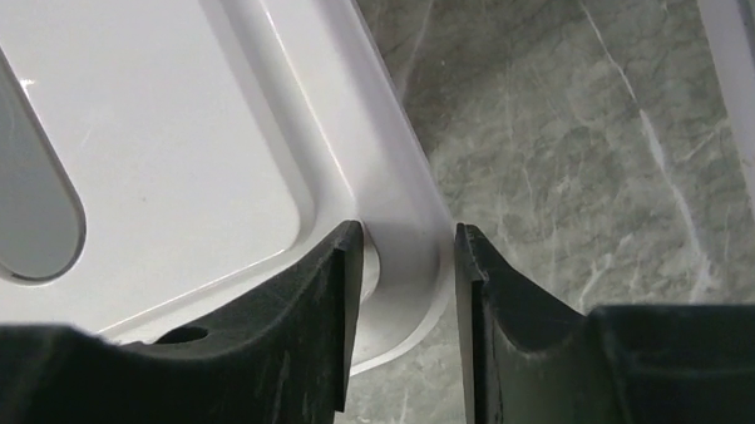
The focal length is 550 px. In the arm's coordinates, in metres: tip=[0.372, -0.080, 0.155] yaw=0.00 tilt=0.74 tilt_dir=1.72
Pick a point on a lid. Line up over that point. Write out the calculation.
Lid: at (148, 126)
Spot straight below the gripper: (408, 235)
Error right in the image: about -0.076 m
Error up in the image: about 0.029 m
Image right, in the arm's axes = (cos(yaw), sin(yaw)) = (cos(0.00), sin(0.00)) = (1.000, 0.000)
Image up, in the arm's axes = (-sin(yaw), cos(yaw)) = (0.000, 1.000)
Move = error right * image right + error up * image up = -0.076 * (1.000, 0.000) + 0.029 * (0.000, 1.000) = (-0.076, 0.029) m
Target = tip + move = (0.372, -0.080) + (-0.076, 0.029) = (0.296, -0.051) m
Distance to move = sqrt((-0.076)^2 + 0.029^2) = 0.081 m
Lined up before moving (within 0.02 m)? 0.081 >= 0.02, so no
